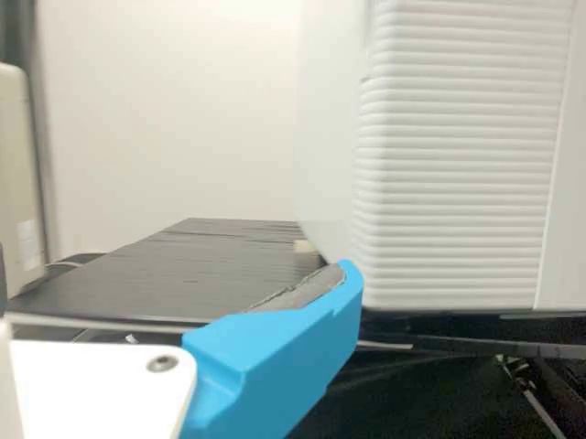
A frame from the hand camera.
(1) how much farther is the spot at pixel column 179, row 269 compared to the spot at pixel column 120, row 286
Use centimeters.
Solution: around 7.3 cm
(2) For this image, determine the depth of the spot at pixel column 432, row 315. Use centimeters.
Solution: around 30.6 cm
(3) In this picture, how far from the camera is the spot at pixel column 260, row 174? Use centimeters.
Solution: around 103.8 cm
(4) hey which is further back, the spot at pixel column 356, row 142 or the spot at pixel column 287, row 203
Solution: the spot at pixel column 287, row 203
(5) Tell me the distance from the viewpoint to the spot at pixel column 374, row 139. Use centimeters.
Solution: around 27.5 cm
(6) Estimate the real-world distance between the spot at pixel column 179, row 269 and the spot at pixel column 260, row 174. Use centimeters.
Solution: around 54.1 cm
